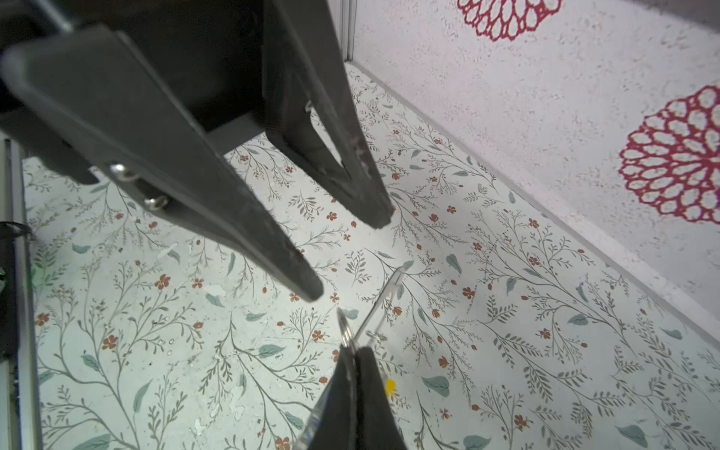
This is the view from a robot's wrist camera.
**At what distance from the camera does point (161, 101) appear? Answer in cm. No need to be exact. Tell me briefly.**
Depth: 6 cm.

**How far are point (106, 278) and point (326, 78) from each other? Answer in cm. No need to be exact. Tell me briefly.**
It comes to 43 cm.

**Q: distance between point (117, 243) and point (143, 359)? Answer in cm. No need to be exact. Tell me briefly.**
Approximately 17 cm.

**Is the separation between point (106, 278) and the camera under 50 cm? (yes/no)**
Yes.

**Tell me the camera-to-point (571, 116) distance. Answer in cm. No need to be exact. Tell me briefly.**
It's roughly 41 cm from the lens.

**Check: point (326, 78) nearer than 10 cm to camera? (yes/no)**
Yes.

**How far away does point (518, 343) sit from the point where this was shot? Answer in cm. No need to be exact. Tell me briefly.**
I'd say 33 cm.

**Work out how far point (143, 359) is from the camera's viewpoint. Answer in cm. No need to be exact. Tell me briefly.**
Looks like 29 cm.

